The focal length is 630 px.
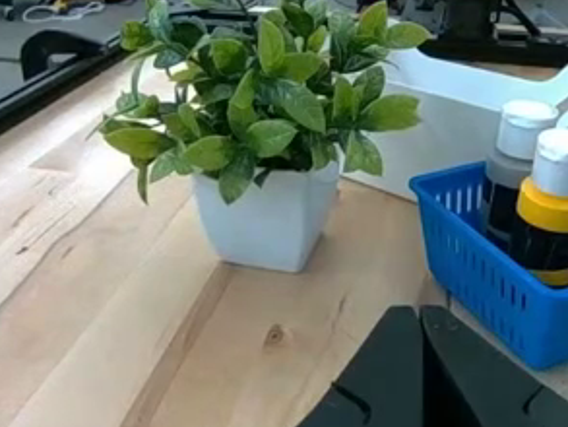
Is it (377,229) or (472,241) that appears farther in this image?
(377,229)

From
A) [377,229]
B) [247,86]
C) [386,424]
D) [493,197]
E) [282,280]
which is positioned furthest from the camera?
[377,229]

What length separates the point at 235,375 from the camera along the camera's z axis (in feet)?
0.945

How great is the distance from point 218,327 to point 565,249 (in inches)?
6.72

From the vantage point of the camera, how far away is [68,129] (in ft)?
1.763

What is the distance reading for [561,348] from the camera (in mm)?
271

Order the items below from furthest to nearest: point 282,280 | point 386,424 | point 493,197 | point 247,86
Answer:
point 282,280
point 493,197
point 247,86
point 386,424

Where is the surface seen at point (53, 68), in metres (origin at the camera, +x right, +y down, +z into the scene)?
(-0.217, -0.138, 0.629)

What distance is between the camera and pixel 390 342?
87 millimetres

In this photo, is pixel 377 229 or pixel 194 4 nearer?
pixel 194 4

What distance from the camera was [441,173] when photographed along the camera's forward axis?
0.315 meters

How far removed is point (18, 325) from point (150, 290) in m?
0.064

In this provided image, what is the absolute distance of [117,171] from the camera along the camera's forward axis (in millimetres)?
468

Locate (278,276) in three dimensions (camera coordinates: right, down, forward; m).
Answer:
(-0.002, 0.035, 0.351)

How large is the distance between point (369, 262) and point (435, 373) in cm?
28.0

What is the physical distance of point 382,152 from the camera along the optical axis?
0.405m

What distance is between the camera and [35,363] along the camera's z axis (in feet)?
0.990

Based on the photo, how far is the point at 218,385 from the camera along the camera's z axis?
28.4 cm

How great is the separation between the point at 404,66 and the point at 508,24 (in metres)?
0.288

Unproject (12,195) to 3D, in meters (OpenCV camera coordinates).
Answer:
(-0.179, -0.012, 0.444)

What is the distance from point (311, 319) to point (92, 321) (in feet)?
0.358

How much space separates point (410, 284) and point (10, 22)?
4.351 meters
